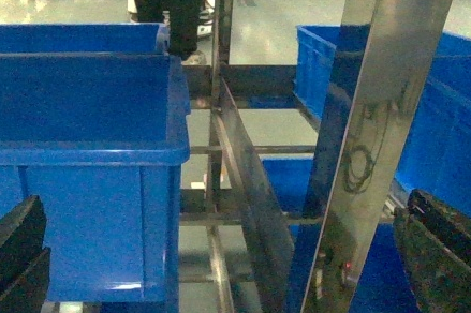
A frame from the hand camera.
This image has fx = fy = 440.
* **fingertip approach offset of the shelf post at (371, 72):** 12.8 cm
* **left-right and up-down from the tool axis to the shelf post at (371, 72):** right 8.8 cm, down 3.1 cm
